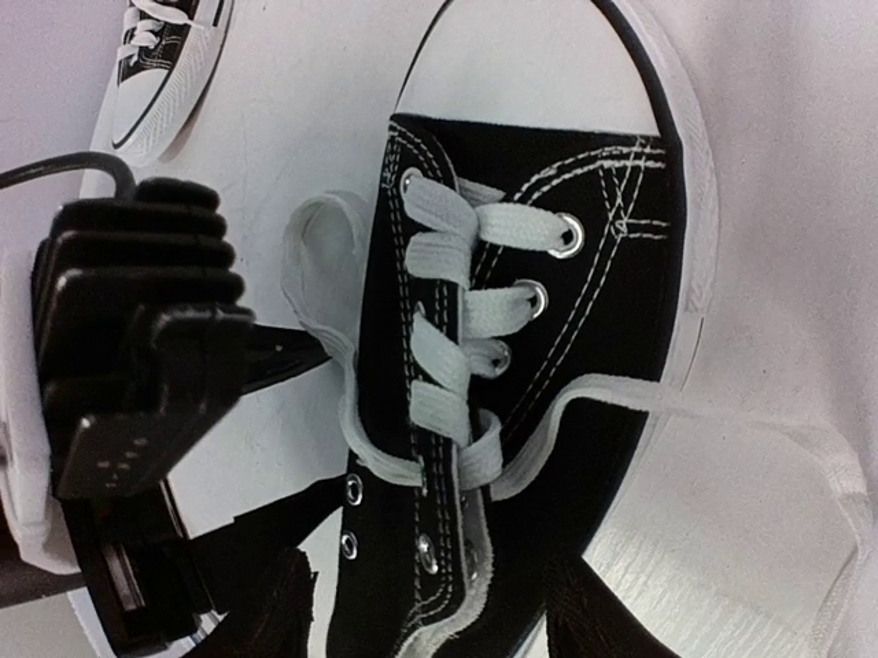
Input: Determine how far the end effector tips are from the shoe located at <172, 40>. Round it.
Output: around 31 cm
